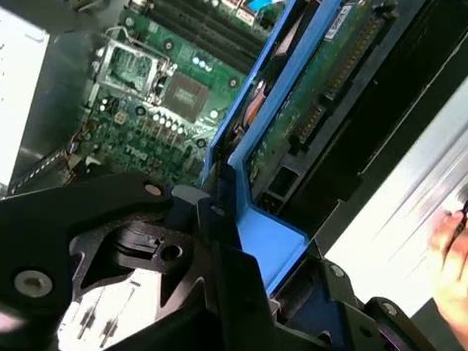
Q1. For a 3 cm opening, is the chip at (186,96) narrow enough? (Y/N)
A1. N

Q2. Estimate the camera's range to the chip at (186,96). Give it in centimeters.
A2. 41.6 cm

